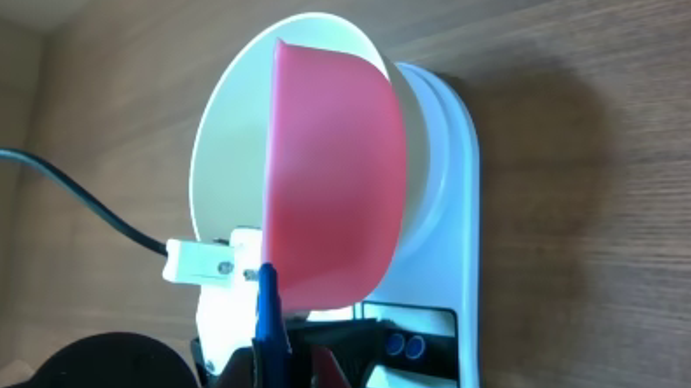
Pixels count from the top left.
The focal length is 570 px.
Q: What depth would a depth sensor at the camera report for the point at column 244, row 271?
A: 9.9 inches
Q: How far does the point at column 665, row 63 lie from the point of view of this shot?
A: 11.8 inches
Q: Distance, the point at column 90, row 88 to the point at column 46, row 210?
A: 7.8 inches
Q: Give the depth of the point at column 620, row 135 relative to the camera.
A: 12.1 inches
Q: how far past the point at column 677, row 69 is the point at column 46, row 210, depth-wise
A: 20.3 inches
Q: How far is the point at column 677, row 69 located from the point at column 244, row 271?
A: 9.2 inches
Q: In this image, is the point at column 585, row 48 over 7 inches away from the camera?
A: Yes
